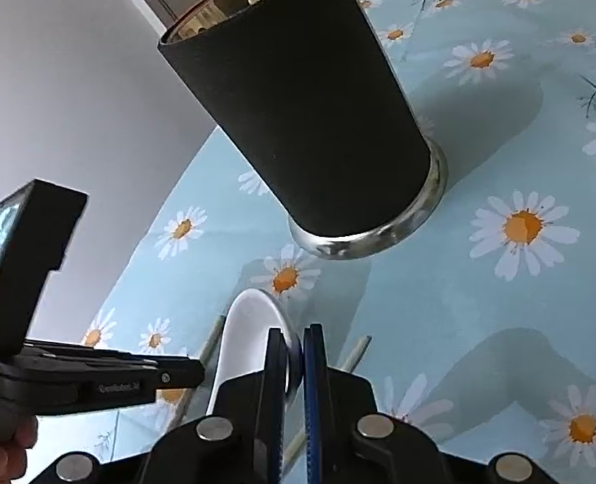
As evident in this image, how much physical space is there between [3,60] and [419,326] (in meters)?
1.486

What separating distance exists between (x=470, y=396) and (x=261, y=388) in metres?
0.132

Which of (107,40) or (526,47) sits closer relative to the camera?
(526,47)

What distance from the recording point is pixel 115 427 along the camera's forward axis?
28.9 cm

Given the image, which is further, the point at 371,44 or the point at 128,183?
the point at 128,183

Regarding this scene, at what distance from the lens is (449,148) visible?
0.293m

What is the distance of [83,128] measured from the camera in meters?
1.390

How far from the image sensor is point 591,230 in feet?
0.657

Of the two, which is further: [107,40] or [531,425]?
[107,40]

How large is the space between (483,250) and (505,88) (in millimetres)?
148

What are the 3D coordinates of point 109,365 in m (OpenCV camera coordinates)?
(-0.088, 0.058, 0.191)

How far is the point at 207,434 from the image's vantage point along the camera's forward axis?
3.02 inches

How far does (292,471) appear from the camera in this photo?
0.685 ft

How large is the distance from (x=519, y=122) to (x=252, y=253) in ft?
0.699

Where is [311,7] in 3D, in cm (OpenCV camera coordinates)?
(0.7, -10.5, 18.2)

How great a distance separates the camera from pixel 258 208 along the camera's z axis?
0.362 meters

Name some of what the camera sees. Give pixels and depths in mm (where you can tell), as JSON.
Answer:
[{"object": "white spoon", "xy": [249, 338]}, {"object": "black utensil holder", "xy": [307, 112], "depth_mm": 212}]

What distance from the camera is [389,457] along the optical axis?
0.071 meters
